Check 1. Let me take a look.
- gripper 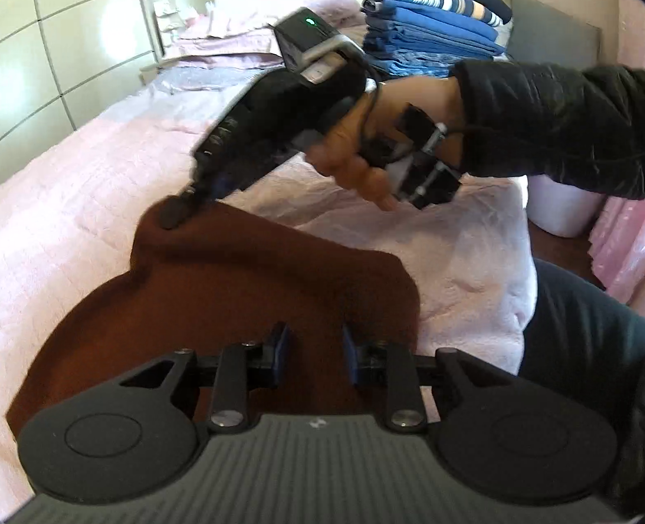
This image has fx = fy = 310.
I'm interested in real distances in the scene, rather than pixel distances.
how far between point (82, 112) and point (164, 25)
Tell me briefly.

Just about 81.3 cm.

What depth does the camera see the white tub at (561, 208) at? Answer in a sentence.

That's 96.2 cm.

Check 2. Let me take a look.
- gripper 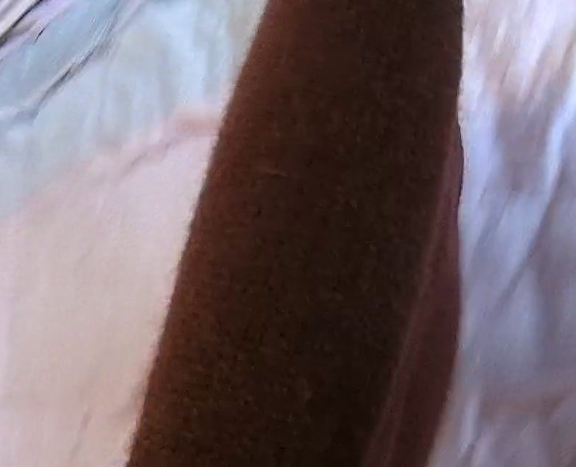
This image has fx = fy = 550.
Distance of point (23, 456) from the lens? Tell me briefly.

69.0 cm, roughly.

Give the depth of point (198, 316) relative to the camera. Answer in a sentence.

I'd estimate 8.4 cm.

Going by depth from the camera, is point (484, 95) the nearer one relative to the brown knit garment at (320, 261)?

No

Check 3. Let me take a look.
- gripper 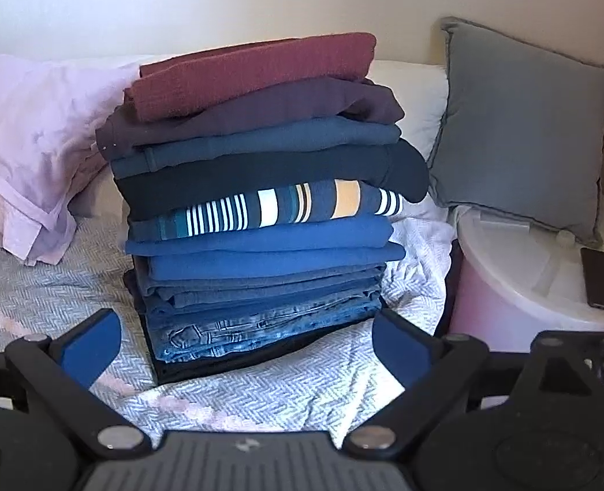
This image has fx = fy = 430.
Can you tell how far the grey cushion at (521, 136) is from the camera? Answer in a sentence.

It's about 75.7 cm away.

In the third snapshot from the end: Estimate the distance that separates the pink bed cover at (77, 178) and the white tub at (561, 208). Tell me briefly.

roughly 161.1 cm

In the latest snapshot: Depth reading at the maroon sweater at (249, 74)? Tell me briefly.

Approximately 40.1 cm.

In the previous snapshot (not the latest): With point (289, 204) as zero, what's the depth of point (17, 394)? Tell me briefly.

66.7 cm farther.

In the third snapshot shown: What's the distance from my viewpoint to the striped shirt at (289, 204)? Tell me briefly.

Maybe 46.7 cm.

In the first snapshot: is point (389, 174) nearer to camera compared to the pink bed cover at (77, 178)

Yes

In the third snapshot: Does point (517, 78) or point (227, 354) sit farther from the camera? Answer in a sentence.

Point (517, 78) sits farther back.

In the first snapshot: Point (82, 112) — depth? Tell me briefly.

135.2 cm, roughly.

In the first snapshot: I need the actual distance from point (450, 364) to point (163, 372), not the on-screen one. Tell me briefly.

roughly 8.8 cm

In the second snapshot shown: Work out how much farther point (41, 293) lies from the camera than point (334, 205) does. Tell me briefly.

Roughly 69.2 cm.

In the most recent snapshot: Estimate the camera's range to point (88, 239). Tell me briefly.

Somewhere near 71.0 cm.

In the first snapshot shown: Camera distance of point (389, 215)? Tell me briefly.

Somewhere near 27.1 cm.

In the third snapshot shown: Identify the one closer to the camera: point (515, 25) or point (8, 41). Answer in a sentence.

Point (515, 25) is nearer.

